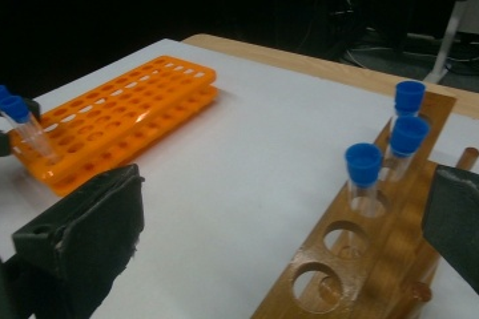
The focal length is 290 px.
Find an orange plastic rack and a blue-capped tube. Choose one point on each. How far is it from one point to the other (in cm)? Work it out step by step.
Orange plastic rack: at (107, 124), depth ≈ 32.6 cm
Blue-capped tube: at (363, 154), depth ≈ 13.9 cm
Difference in the image plane ≈ 22.2 cm
Depth difference = 32.6 − 13.9 = 18.7 cm
Total distance = √(difference in the image plane² + depth difference²) = √(22.2² + 18.7²) = 29.0 cm
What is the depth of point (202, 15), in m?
1.509
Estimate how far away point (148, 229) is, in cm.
27.1
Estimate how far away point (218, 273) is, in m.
0.232
